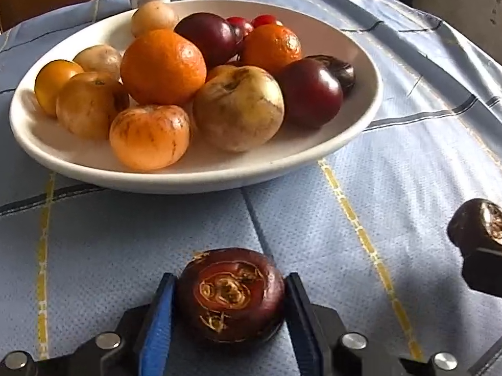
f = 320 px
The answer for where the brown round fruit at (x=230, y=291) is vertically in the image relative to the red tomato at (x=264, y=17) is down.
Which way the white bowl at (x=28, y=123) moves to reach the red tomato at (x=264, y=17), left or right in the image: right.
If the robot picked up the brown round fruit at (x=230, y=291), it would carry it to the white bowl at (x=28, y=123) by moving it to the left in the frame.
